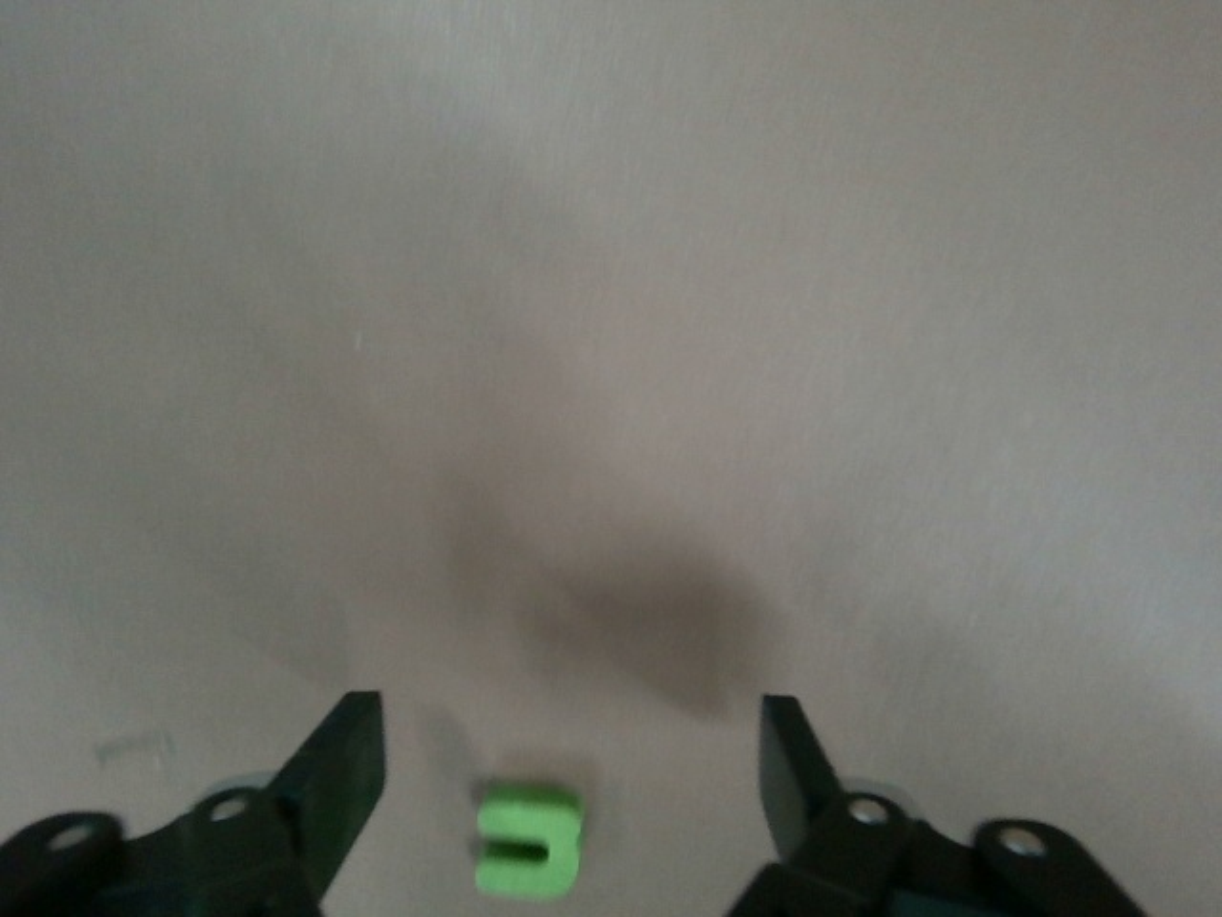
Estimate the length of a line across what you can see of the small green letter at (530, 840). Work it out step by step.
Actual span ≈ 2.4 cm
Edge pixels: (480, 838), (581, 843)
Span in the image = √((581 − 480)² + (843 − 838)²) = 101 px
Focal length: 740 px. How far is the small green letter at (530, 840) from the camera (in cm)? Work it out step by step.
Depth = focal length × actual span ÷ span in the image = 740 × 2.4 ÷ 101 = 17.6 cm
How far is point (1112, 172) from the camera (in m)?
0.147
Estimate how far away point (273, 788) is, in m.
0.117
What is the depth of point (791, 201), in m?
0.150
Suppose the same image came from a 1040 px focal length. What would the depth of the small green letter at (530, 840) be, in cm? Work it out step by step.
Depth = focal length × actual span ÷ span in the image = 1040 × 2.4 ÷ 101 = 24.7 cm
